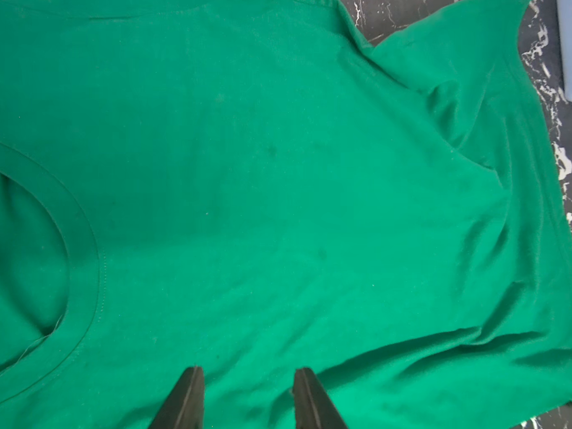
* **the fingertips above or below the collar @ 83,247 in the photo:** Below
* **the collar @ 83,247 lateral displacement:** Left by 0.121m
